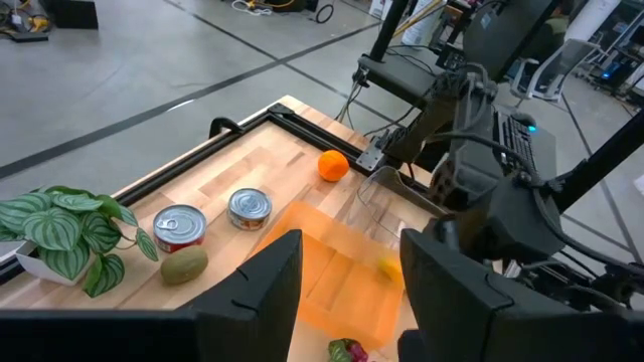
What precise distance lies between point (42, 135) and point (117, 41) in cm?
124.2

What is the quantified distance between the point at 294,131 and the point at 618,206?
150.67 inches

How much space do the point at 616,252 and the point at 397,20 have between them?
2822 mm

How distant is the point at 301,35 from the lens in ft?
12.834

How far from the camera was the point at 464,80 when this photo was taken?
0.465 m

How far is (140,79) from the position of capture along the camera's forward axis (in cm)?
228.5

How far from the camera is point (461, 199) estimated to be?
33.4 centimetres

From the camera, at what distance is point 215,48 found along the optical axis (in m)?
2.993

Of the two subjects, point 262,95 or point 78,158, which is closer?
point 78,158

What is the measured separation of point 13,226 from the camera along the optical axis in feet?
1.216

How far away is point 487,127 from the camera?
1.411 ft

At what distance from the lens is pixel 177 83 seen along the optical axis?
239.3cm

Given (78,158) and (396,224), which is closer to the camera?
(396,224)

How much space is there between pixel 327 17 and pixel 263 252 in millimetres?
5259

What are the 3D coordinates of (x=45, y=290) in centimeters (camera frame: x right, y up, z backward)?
(-38.9, -14.8, -44.9)

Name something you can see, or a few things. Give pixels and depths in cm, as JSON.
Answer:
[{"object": "kiwi", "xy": [183, 263], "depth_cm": 50.1}]

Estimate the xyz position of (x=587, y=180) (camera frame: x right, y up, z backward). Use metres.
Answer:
(0.532, 0.007, -0.653)

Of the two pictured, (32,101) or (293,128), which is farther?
(32,101)
